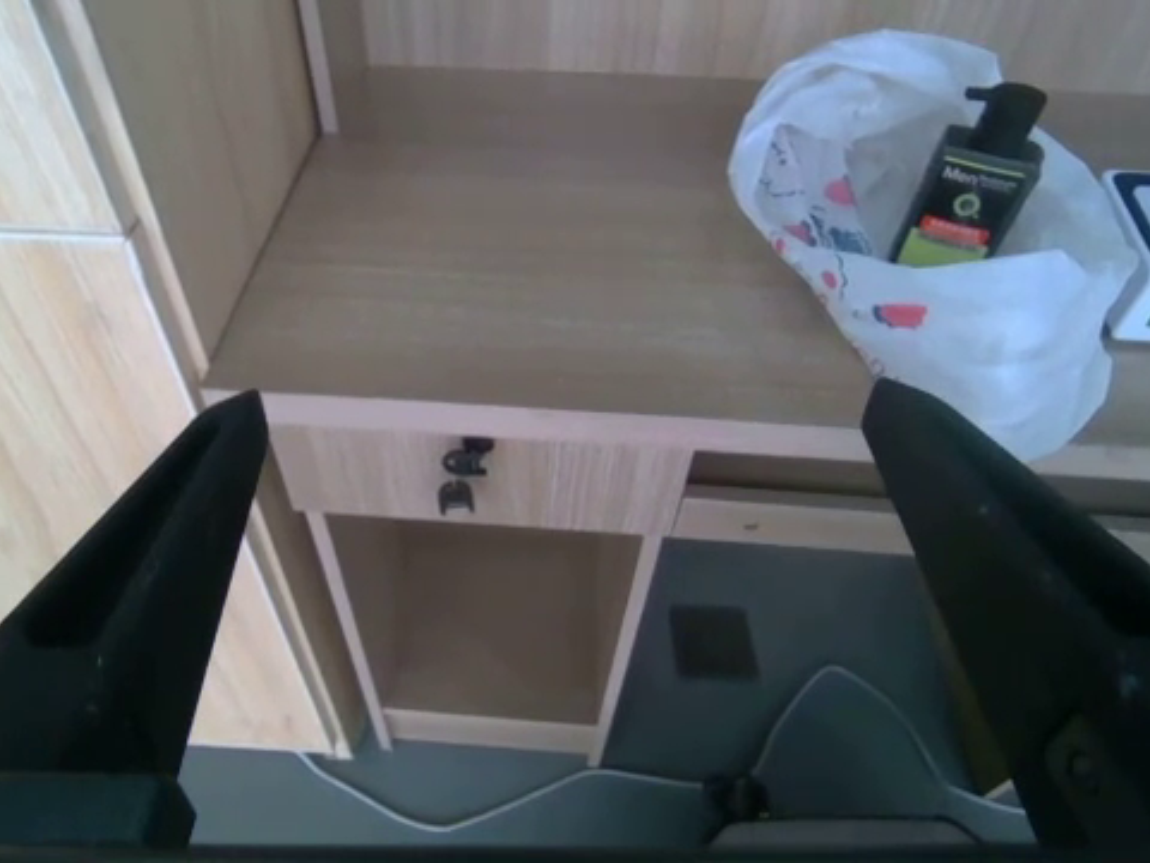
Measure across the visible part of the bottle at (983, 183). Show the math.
Actual size ≈ 6.4 cm
Edges: (932, 158), (1022, 203)
Size in pixels = √((1022 − 932)² + (203 − 158)²) = 101 px
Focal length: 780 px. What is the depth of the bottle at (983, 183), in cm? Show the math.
Depth = focal length × actual size / size in pixels = 780 × 6.4 / 101 = 49.4 cm
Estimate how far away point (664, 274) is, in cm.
55.8
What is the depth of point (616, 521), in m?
0.57
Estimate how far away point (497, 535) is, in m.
1.08
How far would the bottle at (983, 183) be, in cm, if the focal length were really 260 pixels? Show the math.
Depth = focal length × actual size / size in pixels = 260 × 6.4 / 101 = 16.5 cm
